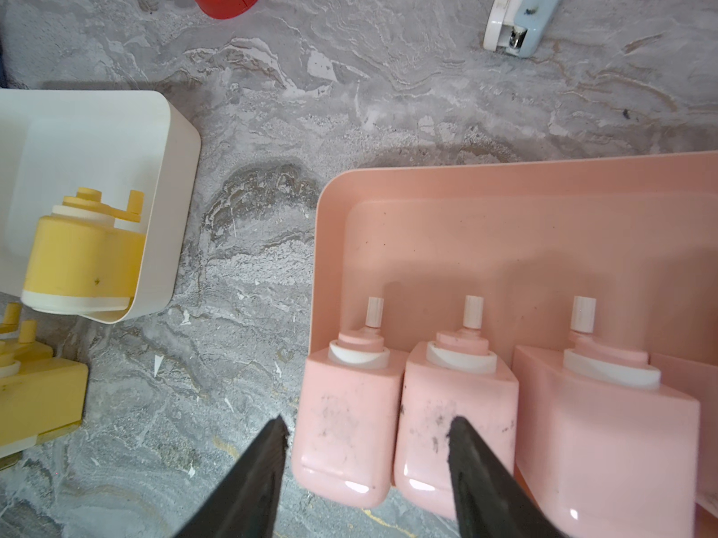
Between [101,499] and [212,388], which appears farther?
[101,499]

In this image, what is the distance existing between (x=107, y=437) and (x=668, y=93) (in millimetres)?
525

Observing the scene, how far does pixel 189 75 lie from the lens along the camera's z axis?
30.4cm

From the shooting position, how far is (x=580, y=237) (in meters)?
0.20

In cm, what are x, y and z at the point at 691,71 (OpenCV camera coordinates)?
(21.8, -12.1, 18.8)

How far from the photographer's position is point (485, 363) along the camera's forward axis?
14.3 cm

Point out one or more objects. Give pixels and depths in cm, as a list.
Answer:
- pink tray (561, 223): 20.0 cm

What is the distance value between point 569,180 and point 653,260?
0.07 metres

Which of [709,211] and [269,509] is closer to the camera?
[269,509]

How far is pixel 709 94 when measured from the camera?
18.4cm

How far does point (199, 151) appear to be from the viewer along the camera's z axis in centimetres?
29.3

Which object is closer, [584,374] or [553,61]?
[584,374]

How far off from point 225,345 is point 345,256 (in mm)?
130

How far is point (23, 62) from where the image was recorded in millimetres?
380

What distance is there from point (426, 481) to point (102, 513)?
333mm

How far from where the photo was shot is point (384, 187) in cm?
21.9

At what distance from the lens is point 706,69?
18.6 cm

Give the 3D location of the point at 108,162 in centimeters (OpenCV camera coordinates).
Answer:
(-26.0, -10.5, 32.2)
